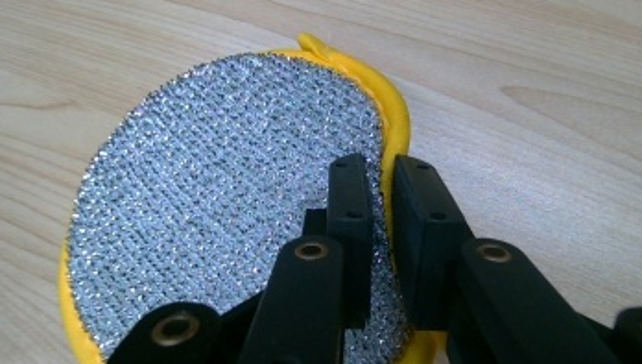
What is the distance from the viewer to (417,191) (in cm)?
8.3

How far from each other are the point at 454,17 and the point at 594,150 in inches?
2.72

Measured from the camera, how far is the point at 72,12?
0.18 meters

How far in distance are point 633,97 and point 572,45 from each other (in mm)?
27

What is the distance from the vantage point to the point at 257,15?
16.2 cm

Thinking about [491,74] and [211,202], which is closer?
[211,202]

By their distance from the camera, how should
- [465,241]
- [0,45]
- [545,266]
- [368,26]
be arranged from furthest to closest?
1. [0,45]
2. [368,26]
3. [545,266]
4. [465,241]

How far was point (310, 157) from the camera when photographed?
0.311ft

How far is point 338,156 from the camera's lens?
0.311ft

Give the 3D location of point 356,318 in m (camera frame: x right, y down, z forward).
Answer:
(0.007, 0.027, 0.079)

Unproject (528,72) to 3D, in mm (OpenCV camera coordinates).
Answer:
(74, -39, 138)

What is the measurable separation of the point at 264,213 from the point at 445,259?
0.135 feet

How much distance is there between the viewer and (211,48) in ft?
0.53

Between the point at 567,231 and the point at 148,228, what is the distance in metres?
0.12

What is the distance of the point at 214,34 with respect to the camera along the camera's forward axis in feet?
0.54

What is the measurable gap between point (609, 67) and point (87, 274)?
0.560 ft

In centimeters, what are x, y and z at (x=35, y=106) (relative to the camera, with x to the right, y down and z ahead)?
(-11.5, -3.1, 16.8)

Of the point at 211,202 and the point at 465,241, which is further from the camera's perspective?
the point at 211,202

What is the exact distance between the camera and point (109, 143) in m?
0.10

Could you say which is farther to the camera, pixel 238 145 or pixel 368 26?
pixel 368 26

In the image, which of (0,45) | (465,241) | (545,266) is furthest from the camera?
(0,45)

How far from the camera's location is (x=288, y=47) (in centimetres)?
15.6

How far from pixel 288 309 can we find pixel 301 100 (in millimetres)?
56
